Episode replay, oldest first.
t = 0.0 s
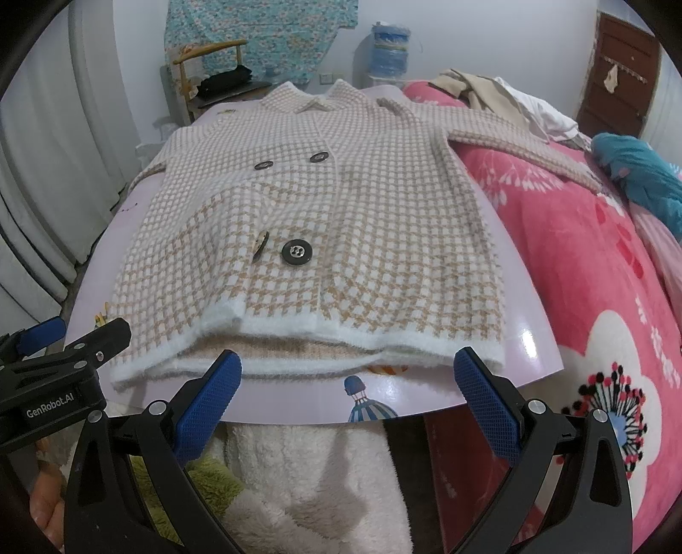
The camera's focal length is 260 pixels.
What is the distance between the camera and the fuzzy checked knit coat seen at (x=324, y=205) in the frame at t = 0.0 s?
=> 24.9 cm.
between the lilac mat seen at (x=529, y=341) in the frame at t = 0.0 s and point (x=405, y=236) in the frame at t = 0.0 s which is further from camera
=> Point (x=405, y=236) in the frame at t = 0.0 s.
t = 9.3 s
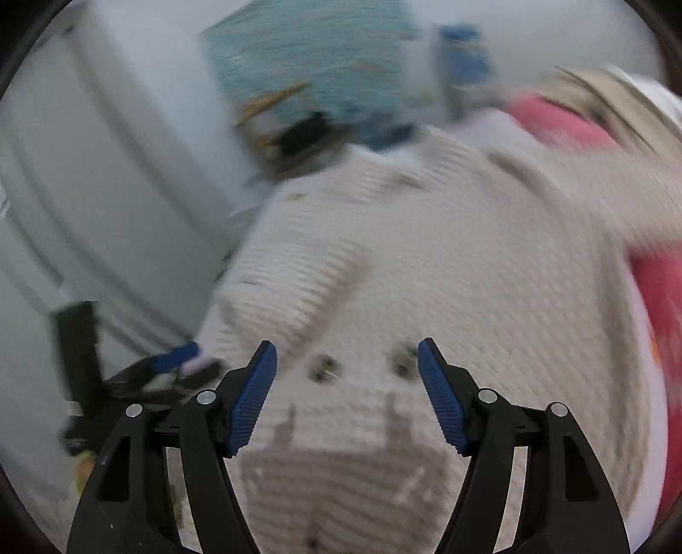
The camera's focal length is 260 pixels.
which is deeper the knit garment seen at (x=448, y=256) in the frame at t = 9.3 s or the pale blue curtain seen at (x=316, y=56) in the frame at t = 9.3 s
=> The pale blue curtain.
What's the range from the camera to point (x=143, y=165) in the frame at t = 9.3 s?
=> 95.7 cm.
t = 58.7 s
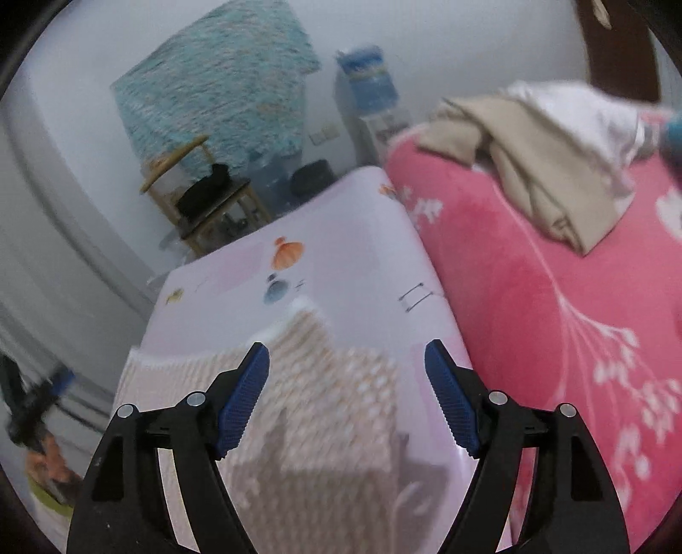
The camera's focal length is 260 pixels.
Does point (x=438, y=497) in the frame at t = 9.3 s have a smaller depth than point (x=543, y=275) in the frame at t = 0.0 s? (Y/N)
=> Y.
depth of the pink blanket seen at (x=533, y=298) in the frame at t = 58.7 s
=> 16.4 cm.
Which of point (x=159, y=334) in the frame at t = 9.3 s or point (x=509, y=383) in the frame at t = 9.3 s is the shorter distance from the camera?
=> Point (x=509, y=383) in the frame at t = 9.3 s.
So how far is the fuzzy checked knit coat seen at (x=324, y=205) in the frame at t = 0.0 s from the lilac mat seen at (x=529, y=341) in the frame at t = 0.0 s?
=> 22.2 cm.
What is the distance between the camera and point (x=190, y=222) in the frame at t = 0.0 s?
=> 22.2 cm.
